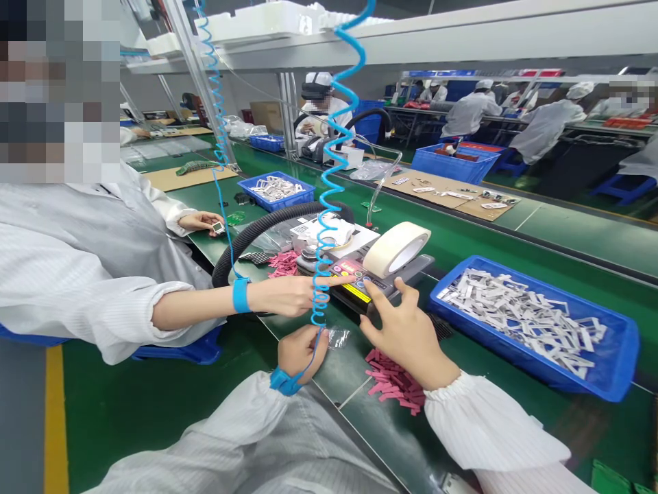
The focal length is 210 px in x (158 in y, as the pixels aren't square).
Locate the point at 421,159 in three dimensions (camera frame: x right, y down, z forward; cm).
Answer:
(80.6, -101.0, 185.8)

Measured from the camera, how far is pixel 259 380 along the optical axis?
31.0cm

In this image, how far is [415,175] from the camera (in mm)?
994

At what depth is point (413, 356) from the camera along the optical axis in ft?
0.835

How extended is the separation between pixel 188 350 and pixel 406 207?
1.156 meters

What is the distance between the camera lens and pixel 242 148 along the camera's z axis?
53.44 inches

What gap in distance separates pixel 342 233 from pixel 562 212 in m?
0.915

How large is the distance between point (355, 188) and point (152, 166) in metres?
1.175

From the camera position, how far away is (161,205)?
0.634 metres

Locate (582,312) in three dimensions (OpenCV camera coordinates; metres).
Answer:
(0.444, 0.153, 0.383)

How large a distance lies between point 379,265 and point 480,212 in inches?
26.32

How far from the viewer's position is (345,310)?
43.0 centimetres

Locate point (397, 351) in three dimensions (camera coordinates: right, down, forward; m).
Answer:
(0.083, 0.168, 0.263)

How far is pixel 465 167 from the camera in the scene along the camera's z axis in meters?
1.689

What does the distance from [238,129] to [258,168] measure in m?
0.802

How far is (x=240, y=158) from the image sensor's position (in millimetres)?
1357

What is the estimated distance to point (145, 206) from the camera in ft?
1.732

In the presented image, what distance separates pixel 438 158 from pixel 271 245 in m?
1.855

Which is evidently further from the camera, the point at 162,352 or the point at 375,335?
the point at 162,352
